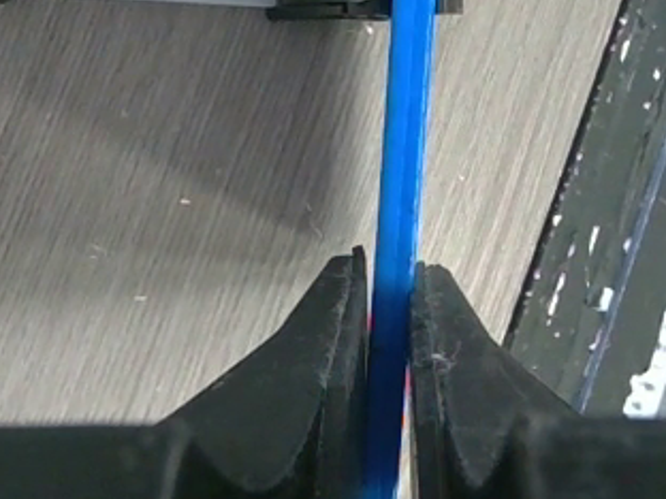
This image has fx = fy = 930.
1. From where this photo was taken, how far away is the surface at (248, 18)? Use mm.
311 mm.
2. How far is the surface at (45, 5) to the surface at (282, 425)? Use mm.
223 mm.
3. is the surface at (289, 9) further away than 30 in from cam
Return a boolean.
False
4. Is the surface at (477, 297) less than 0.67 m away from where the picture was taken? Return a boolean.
True
